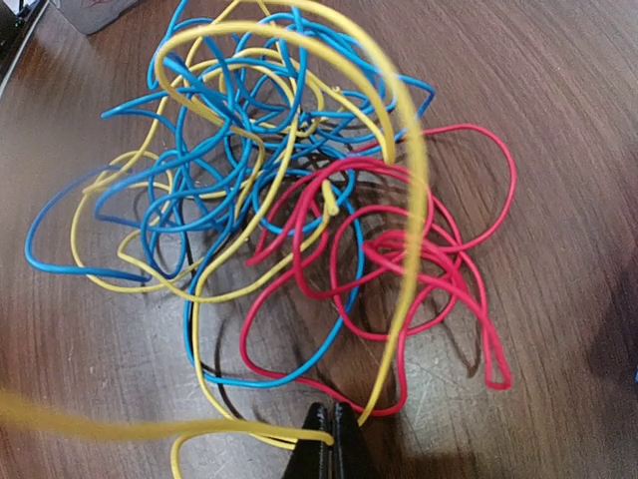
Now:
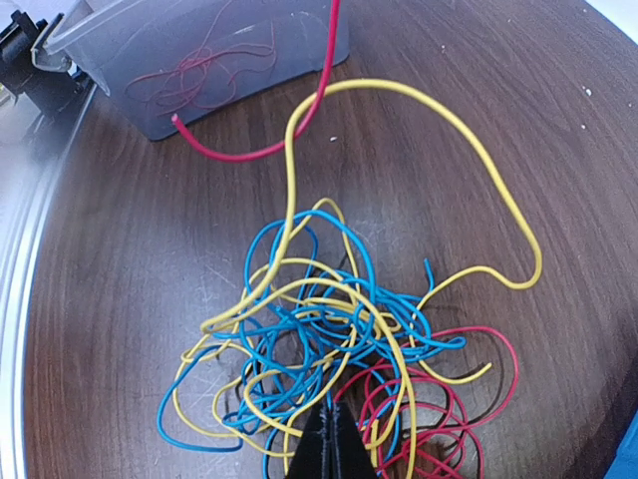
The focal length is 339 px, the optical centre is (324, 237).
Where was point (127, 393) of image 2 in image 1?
[42, 279]
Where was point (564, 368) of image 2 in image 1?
[572, 176]
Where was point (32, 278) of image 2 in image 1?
out of view
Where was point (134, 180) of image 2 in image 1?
[67, 73]
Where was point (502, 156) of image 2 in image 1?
out of view
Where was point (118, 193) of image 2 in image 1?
[51, 89]
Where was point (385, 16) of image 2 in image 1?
out of view
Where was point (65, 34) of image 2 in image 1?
out of view
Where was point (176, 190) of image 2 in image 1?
[107, 65]
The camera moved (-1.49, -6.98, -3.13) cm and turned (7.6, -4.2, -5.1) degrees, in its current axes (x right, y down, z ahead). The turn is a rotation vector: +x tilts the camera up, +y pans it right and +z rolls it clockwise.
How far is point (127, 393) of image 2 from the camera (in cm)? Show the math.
Match in image 1: (42, 279)
Lens distortion: too large to triangulate
Depth by eye ≈ 17.0 cm
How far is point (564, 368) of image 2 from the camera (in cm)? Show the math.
Match in image 1: (572, 176)
Lens distortion: too large to triangulate
Depth by eye ≈ 13.7 cm
